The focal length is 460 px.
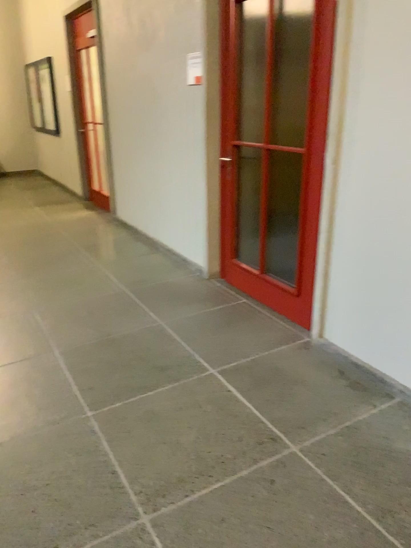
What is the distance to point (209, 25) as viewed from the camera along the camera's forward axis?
3.16 m

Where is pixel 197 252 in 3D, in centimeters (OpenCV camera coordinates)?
(-7, -13, 393)

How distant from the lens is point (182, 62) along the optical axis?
3.59 m

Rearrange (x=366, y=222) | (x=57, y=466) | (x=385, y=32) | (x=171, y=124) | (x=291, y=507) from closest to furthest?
(x=291, y=507) → (x=57, y=466) → (x=385, y=32) → (x=366, y=222) → (x=171, y=124)

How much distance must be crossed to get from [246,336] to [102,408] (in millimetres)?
1032

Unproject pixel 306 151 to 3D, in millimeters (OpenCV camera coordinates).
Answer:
(582, -666, 2617)

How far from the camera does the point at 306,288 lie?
2848 millimetres

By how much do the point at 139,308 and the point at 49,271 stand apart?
117 cm

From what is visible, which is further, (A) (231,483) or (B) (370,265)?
(B) (370,265)

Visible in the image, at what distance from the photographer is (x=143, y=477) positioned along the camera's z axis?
5.91 feet

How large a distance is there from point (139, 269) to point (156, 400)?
1.89m

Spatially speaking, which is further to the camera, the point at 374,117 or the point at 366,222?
the point at 366,222

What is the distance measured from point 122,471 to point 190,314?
4.69ft

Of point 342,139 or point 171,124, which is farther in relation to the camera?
point 171,124

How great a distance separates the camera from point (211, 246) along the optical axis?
3656 mm

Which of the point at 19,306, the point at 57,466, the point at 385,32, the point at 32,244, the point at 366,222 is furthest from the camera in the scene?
the point at 32,244

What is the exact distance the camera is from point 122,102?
4.89m

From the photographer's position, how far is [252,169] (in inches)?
131

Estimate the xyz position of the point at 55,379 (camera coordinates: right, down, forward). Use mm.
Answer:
(-797, 594, 2441)

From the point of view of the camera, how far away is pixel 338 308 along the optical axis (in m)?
2.55

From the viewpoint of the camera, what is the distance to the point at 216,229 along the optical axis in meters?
3.57

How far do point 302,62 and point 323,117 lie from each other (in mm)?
1748

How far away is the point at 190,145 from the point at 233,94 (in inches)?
25.2
